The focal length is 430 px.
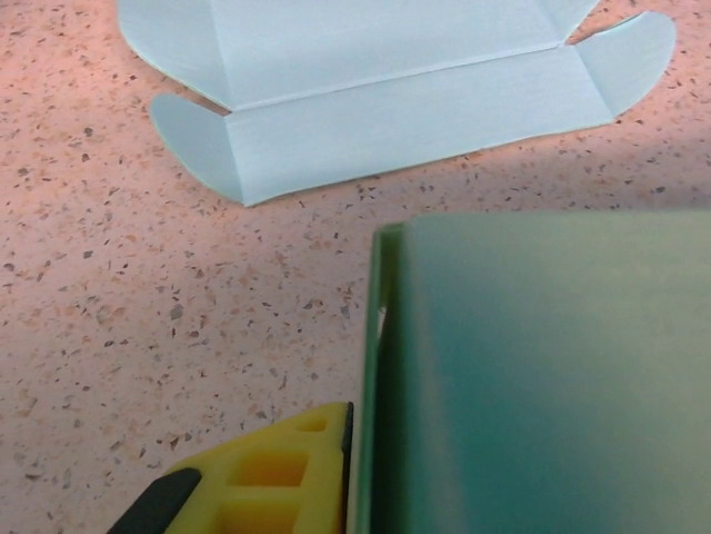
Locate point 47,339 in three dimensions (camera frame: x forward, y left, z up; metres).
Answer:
(0.135, 0.098, -0.023)

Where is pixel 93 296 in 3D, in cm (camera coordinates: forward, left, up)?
(14.1, 8.6, -1.0)

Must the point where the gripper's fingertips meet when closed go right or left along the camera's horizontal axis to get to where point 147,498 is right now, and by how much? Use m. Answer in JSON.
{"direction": "left", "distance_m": 0.028}

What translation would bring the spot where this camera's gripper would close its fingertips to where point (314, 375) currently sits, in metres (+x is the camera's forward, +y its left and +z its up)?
(0.040, 0.014, 0.001)

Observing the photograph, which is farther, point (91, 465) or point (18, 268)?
point (18, 268)

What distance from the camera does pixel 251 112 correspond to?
0.545 feet

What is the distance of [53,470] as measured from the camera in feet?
0.399

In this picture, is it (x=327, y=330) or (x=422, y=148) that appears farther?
(x=422, y=148)

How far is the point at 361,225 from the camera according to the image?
0.152 metres

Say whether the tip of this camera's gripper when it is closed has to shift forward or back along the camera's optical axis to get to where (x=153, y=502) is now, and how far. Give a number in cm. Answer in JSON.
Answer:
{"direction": "back", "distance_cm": 3.8}

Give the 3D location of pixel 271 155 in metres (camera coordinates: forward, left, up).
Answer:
(0.159, 0.031, 0.041)

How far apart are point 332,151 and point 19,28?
150 millimetres

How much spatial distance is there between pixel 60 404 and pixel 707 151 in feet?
0.799

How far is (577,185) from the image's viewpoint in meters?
0.159

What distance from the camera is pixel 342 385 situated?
0.432 feet

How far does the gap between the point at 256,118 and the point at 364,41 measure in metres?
0.059

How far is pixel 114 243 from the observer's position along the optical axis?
148mm

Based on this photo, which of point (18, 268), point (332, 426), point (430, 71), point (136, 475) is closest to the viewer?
point (332, 426)

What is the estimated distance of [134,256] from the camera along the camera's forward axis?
0.480ft

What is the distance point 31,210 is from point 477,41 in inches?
7.31

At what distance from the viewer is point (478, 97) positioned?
172 mm

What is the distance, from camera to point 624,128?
170 mm

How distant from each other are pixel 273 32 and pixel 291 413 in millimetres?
154

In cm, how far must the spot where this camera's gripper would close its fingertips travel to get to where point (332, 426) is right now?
1.8

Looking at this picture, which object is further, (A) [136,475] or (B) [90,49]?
(B) [90,49]

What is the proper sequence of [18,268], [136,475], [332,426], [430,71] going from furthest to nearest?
[430,71], [18,268], [136,475], [332,426]

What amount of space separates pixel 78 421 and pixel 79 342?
24 mm
